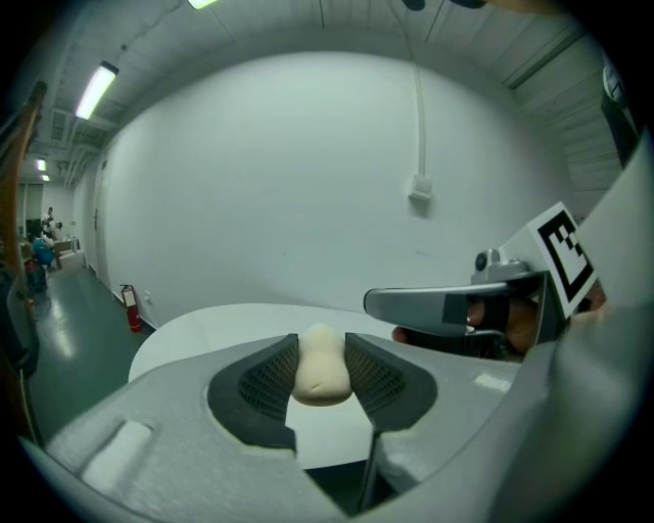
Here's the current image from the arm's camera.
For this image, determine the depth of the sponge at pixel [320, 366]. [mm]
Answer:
99 millimetres
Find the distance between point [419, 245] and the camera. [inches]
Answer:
23.8 inches
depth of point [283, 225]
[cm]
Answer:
64.0 centimetres
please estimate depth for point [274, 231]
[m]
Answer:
0.648 metres
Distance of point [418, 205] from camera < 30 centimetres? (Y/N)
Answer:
N
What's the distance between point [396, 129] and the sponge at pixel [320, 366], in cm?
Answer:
84.4 centimetres
